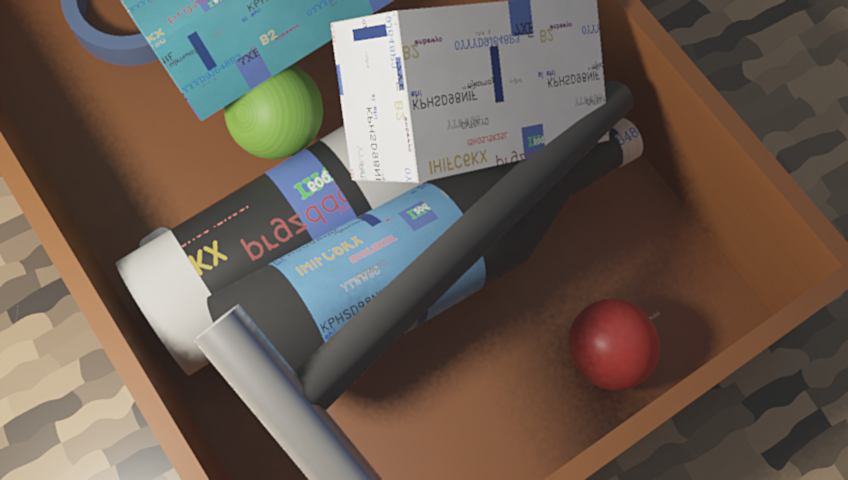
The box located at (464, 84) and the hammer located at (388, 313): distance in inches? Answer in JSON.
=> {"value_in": 5.6}
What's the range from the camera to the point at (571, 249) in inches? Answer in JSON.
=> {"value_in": 28.5}
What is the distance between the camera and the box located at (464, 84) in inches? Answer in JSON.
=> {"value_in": 22.3}
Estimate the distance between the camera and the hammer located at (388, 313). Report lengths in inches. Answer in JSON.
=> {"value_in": 20.2}
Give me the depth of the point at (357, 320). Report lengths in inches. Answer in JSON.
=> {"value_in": 20.0}
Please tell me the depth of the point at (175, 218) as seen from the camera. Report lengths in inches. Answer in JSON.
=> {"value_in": 28.6}
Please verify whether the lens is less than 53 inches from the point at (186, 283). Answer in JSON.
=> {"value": true}
